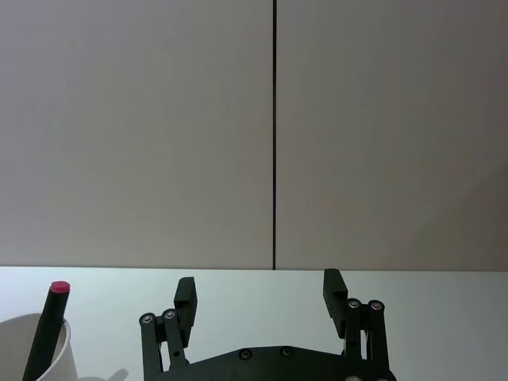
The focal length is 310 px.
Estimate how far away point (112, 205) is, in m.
0.457
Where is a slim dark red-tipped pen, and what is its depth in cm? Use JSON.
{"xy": [51, 317], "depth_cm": 25.3}
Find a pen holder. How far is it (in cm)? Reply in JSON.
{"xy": [18, 329], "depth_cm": 27.3}
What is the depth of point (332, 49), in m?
0.351
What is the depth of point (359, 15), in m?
0.335
